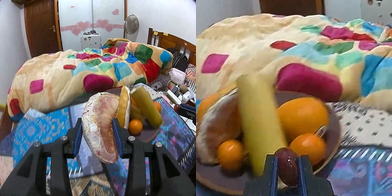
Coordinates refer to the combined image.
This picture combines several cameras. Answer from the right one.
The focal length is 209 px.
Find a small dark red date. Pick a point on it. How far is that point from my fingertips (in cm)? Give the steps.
Where the fingertips would meet: at (286, 169), depth ≈ 12.9 cm
Small dark red date: at (289, 166), depth ≈ 11.7 cm
Forward = object depth − fingertip depth = 11.7 − 12.9 = -1.2 cm
Right of the fingertips ≈ 0.2 cm
Down from the fingertips ≈ -0.5 cm
Total distance = √(forward² + right² + down²) = √((-1.2)² + 0.2² + (-0.5)²) = 1.3 cm
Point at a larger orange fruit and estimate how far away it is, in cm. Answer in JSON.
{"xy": [303, 113], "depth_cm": 22.2}
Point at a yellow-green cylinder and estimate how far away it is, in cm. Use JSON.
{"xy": [261, 121], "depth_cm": 18.6}
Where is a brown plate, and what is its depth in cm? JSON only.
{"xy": [210, 178], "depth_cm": 20.2}
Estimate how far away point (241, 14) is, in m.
2.379
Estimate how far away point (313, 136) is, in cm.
19.5
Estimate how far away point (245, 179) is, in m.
0.208
